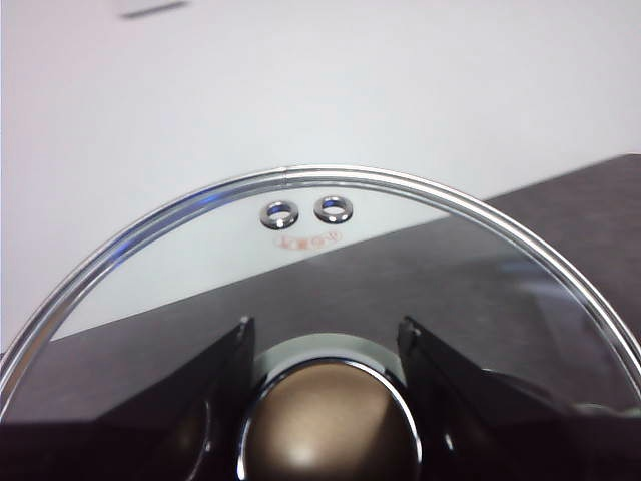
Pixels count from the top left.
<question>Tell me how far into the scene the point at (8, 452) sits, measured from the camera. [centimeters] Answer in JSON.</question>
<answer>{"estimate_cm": 5.3}</answer>
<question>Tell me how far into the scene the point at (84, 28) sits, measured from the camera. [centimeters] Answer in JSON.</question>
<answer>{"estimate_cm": 63.4}</answer>
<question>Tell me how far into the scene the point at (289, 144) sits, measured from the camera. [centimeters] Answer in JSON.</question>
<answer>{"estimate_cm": 77.3}</answer>
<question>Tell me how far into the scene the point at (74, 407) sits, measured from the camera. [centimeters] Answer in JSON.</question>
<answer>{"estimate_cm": 69.1}</answer>
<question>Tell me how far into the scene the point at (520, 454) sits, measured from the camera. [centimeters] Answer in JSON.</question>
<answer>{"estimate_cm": 6.8}</answer>
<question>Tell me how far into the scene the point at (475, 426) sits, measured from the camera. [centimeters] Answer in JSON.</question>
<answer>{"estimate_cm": 8.2}</answer>
